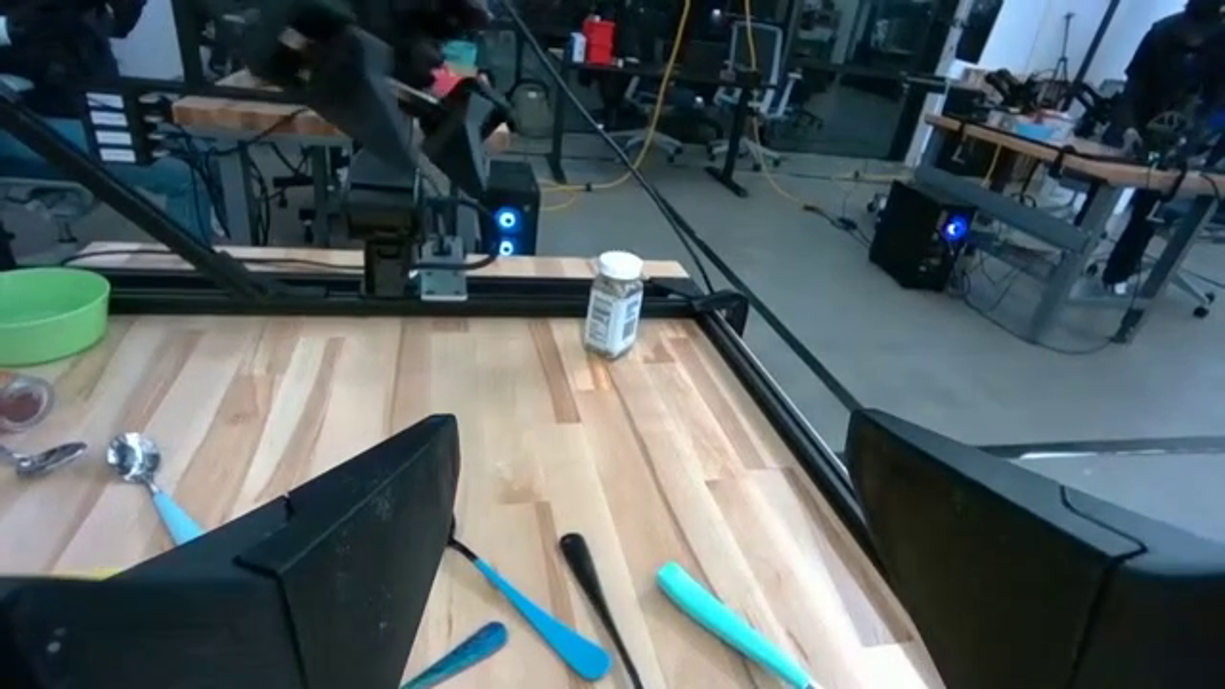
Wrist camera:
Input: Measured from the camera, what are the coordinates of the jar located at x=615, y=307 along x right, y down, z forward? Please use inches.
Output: (0.2, -1.4, 25.3)
